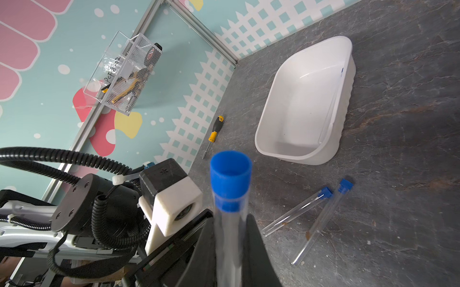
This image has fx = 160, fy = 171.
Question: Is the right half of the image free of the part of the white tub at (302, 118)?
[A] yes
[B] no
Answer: B

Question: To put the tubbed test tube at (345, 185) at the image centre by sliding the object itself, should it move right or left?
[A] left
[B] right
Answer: A

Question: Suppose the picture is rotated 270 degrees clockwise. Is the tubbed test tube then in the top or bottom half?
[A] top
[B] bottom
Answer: A

